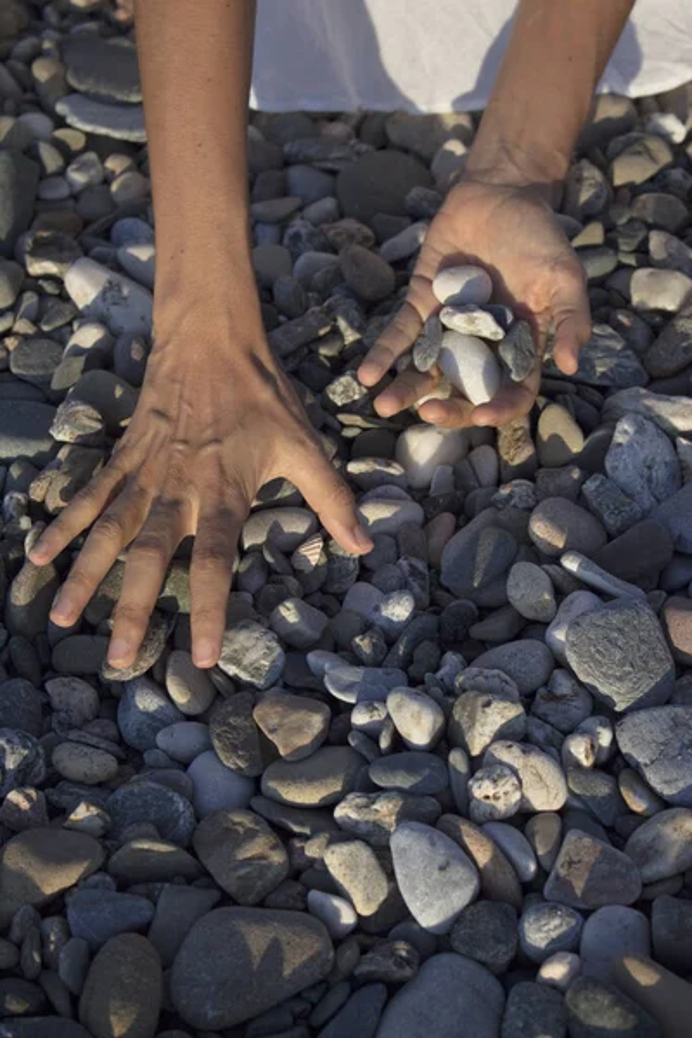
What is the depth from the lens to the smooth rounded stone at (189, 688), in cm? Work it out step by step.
Opposite edges: (188, 653), (188, 717)
Physical size parallel to the image plane ~ 3.0 cm
Size in the image = 717 - 653 = 64 px
Focal length ~ 1220 px
Depth = focal length * physical size / size in the image = 1220 * 3.0 / 64 = 57.2 cm
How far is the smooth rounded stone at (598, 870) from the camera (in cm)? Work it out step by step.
Opposite edges: (554, 861), (639, 896)
Physical size parallel to the image plane ~ 3.6 cm
Size in the image = sqrt((639 - 554)**2 + (896 - 861)**2) = 92 px
Depth = focal length * physical size / size in the image = 1220 * 3.6 / 92 = 47.7 cm
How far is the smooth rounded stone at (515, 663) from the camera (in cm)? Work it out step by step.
Opposite edges: (489, 649), (544, 684)
Physical size parallel to the image plane ~ 3.0 cm
Size in the image = sqrt((544 - 489)**2 + (684 - 649)**2) = 65 px
Depth = focal length * physical size / size in the image = 1220 * 3.0 / 65 = 56.3 cm
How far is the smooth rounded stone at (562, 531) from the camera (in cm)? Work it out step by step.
Opposite edges: (528, 533), (606, 533)
Physical size parallel to the image plane ~ 3.8 cm
Size in the image = 606 - 528 = 78 px
Depth = focal length * physical size / size in the image = 1220 * 3.8 / 78 = 59.4 cm
